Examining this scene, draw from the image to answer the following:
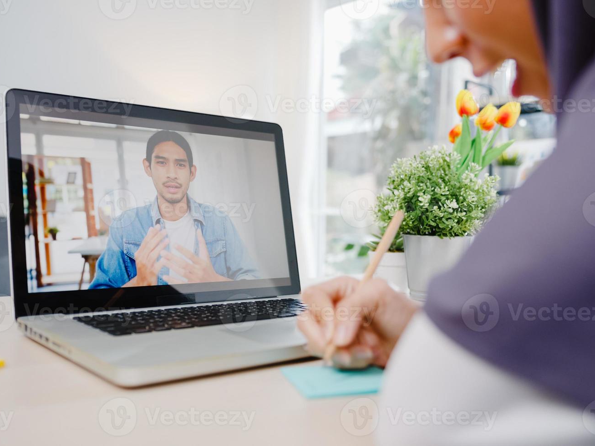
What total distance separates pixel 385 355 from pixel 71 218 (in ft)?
1.75

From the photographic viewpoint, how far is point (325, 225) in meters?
3.93

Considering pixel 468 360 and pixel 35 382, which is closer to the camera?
pixel 468 360

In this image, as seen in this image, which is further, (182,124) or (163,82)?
(163,82)

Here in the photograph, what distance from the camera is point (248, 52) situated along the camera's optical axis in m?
3.80

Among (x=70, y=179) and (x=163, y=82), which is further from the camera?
(x=163, y=82)

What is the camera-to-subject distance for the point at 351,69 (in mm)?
3899

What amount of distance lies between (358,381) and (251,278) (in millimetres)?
438

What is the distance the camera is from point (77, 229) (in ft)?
2.55

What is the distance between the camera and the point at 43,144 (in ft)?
2.50

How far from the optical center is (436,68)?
3.50 m

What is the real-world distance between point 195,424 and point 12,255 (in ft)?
1.54

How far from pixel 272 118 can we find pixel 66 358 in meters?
3.46

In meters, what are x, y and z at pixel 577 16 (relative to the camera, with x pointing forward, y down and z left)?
(0.30, -0.13, -0.18)

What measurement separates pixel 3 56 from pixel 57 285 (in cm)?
262

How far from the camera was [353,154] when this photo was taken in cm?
394

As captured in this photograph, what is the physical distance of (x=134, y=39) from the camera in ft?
10.9

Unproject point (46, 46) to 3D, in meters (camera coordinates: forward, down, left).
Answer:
(2.94, -1.02, 1.45)

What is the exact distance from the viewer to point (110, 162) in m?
0.82

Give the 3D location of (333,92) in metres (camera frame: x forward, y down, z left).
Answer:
(3.90, -1.04, -0.29)

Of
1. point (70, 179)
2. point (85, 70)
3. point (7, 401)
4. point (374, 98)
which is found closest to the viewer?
point (7, 401)

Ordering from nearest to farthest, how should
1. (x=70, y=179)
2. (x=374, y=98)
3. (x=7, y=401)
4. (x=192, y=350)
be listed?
1. (x=7, y=401)
2. (x=192, y=350)
3. (x=70, y=179)
4. (x=374, y=98)

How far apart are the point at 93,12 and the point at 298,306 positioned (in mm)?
3039
